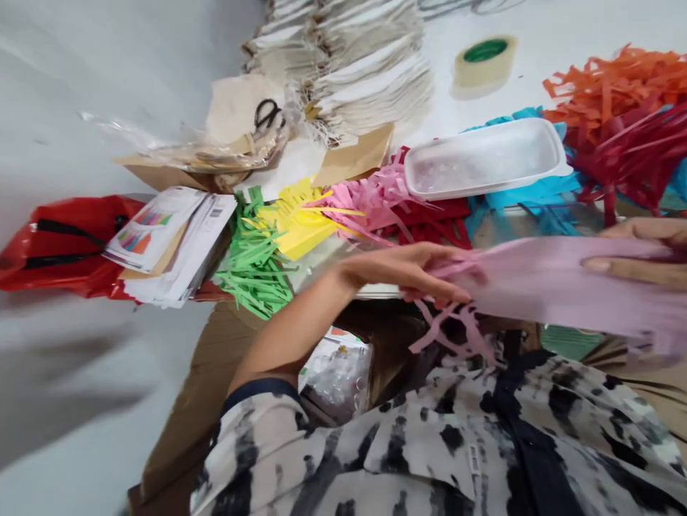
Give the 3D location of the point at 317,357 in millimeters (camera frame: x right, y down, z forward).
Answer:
(-98, 517, 895)

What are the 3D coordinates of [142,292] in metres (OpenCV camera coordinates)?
(-0.479, 0.109, 0.587)

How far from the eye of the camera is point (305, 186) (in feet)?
1.757

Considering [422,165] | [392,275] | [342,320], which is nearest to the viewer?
[392,275]

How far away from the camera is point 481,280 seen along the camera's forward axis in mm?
236

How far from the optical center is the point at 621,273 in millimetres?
173

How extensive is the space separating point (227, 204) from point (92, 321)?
0.574 metres

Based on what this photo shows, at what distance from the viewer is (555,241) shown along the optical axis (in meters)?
0.193

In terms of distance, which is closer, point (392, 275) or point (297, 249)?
point (392, 275)

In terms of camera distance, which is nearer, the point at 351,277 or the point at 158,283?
the point at 351,277

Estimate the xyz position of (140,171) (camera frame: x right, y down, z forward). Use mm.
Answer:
(-552, -311, 673)

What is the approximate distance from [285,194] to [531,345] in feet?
2.429

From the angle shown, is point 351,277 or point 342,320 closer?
point 351,277

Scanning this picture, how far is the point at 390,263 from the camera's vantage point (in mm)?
235

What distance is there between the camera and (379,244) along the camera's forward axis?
0.398 m

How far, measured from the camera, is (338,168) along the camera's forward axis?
527mm

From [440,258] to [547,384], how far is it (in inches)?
15.19

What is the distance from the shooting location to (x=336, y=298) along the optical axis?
0.266 metres

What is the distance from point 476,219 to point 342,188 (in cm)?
25.1

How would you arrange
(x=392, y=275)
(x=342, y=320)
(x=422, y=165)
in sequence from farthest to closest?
(x=342, y=320) → (x=422, y=165) → (x=392, y=275)

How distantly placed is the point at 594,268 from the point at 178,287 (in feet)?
2.277

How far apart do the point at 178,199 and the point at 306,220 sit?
36.3 cm

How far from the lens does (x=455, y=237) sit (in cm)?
35.7
